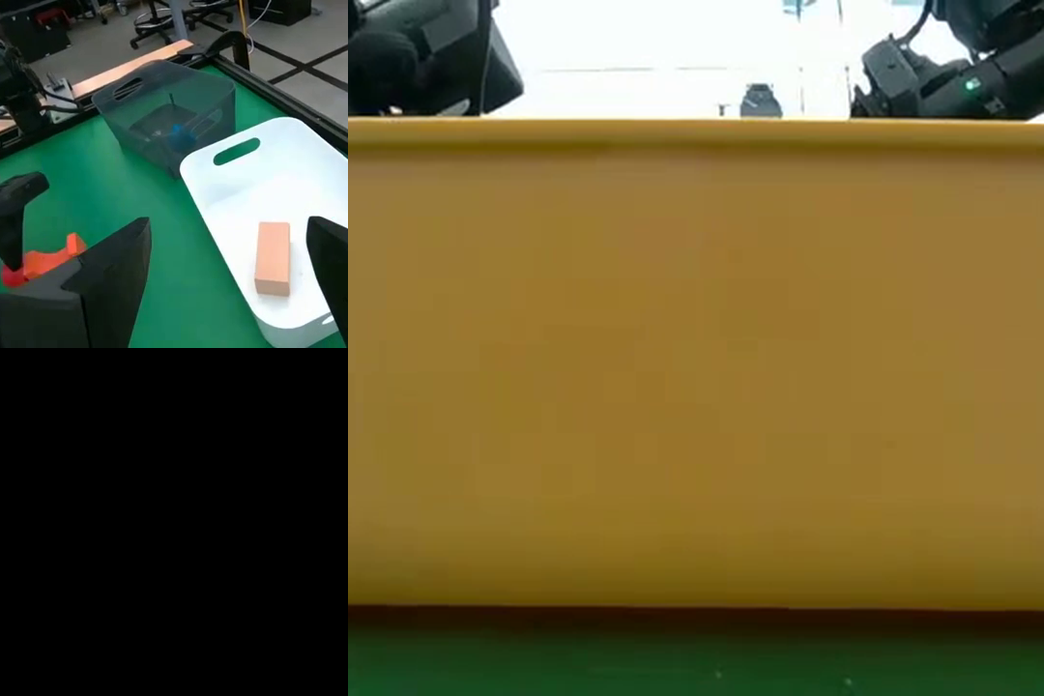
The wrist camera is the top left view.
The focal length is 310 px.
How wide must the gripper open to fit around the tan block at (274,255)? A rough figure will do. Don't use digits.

Three centimetres.

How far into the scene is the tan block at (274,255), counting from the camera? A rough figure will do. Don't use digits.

Twenty-eight centimetres.

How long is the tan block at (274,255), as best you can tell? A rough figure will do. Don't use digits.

Seven centimetres.

